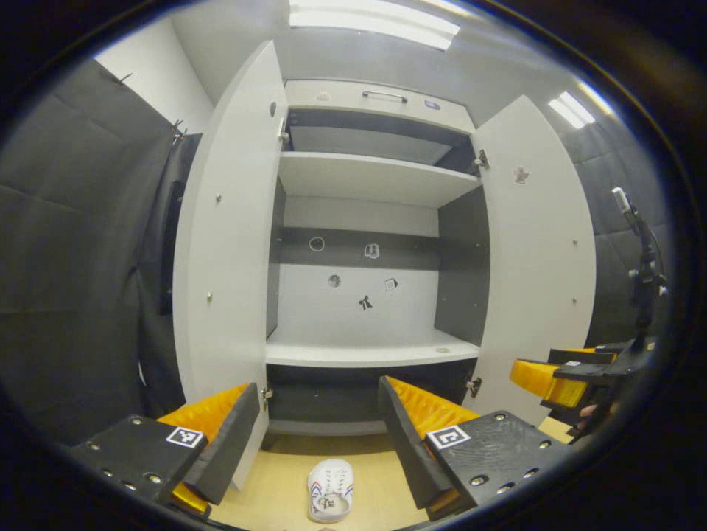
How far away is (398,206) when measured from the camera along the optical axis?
1.453 feet

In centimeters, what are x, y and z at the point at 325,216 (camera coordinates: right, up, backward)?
(-5.0, 10.1, -41.7)

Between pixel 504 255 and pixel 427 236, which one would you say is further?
pixel 427 236

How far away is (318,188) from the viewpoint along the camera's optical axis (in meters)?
0.373

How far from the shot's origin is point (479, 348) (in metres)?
0.290

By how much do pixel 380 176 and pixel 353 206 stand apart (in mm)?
116

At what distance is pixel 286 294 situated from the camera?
40.3cm

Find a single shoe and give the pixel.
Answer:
(331,490)

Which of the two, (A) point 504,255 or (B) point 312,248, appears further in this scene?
(B) point 312,248

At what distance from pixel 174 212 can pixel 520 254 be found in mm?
643

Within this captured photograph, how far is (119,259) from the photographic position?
13.51 inches

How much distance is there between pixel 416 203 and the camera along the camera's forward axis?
43.5 cm

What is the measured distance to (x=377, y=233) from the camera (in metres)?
0.432

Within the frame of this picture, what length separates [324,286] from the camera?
41.3 centimetres

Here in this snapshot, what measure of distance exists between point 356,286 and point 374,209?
0.550 ft

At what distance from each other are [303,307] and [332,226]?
17.4 cm

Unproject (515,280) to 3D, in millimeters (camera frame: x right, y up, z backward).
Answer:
(206, -20, -244)

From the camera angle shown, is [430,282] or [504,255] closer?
[504,255]
